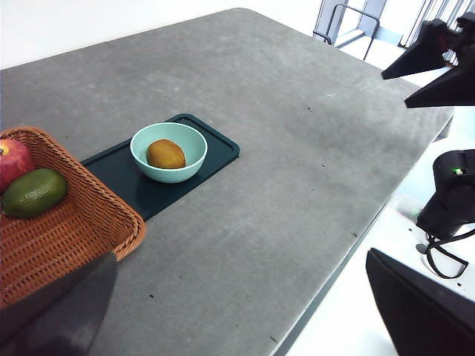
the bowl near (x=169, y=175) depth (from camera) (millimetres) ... 519
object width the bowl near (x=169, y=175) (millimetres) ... 118
